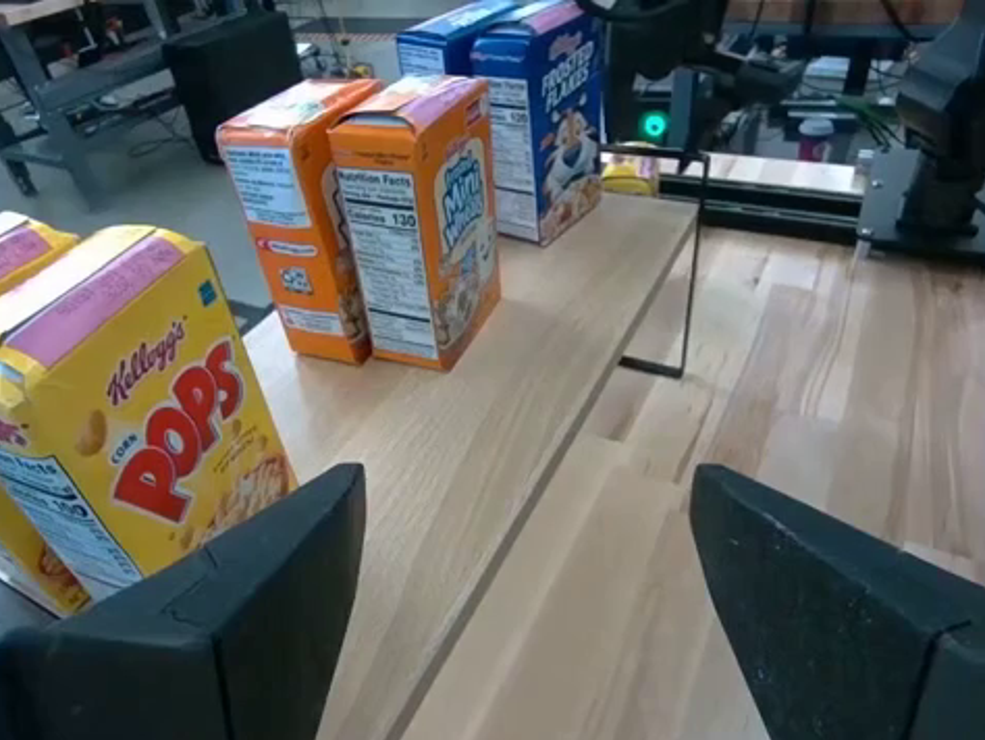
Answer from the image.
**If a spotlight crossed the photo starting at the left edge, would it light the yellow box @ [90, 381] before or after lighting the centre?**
before

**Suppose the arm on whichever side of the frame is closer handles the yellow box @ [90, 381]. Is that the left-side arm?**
yes

